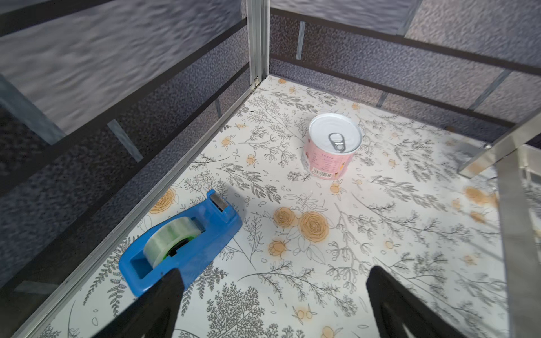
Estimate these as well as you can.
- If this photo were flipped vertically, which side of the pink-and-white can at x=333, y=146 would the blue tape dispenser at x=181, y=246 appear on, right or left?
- Left
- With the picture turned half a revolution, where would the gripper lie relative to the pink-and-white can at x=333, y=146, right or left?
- Right
